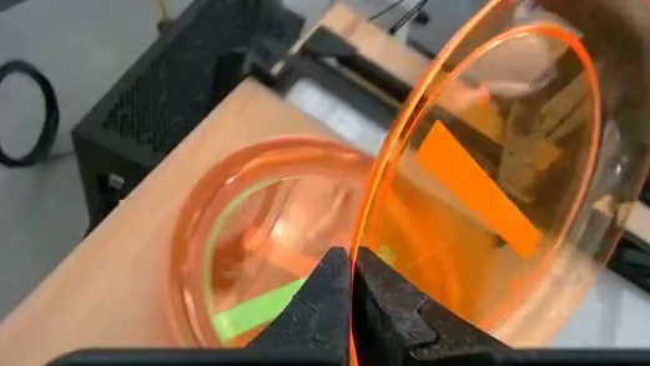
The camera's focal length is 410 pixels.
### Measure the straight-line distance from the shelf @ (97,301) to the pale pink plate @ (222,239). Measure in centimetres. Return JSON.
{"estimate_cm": 6.2}

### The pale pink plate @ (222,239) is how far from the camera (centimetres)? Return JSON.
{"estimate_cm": 20.2}

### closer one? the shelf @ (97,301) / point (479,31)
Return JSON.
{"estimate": "point (479,31)"}

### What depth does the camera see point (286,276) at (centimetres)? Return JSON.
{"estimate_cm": 20.4}

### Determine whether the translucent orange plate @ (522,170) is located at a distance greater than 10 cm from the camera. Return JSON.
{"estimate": true}

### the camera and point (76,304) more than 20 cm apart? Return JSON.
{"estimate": false}

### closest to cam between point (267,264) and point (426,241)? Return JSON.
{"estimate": "point (426,241)"}

